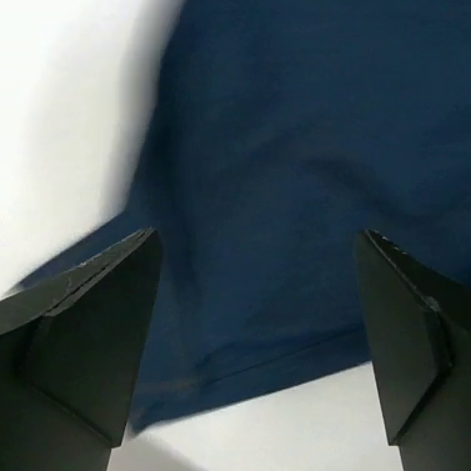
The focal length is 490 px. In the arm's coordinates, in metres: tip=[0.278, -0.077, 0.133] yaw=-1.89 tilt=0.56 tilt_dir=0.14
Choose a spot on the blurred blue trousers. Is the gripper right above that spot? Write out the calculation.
Blurred blue trousers: pixel (405, 106)
Spot straight below the gripper: (326, 130)
Gap right in the image ≈ 0.040 m
Gap up in the image ≈ 0.015 m
Image right, in the arm's axes = (cos(yaw), sin(yaw)) = (cos(-1.89), sin(-1.89)) = (-0.314, -0.949)
Image up, in the arm's axes = (-sin(yaw), cos(yaw)) = (0.949, -0.314)
Move = gap right × image right + gap up × image up = 0.040 × (-0.314, -0.949) + 0.015 × (0.949, -0.314) = (0.002, -0.043) m
Target = tip + move = (0.278, -0.077) + (0.002, -0.043) = (0.280, -0.120) m
Length of the move = √(0.002² + (-0.043)²) = 0.043 m
Lined up (within 0.02 m)? 0.043 ≥ 0.02, so no
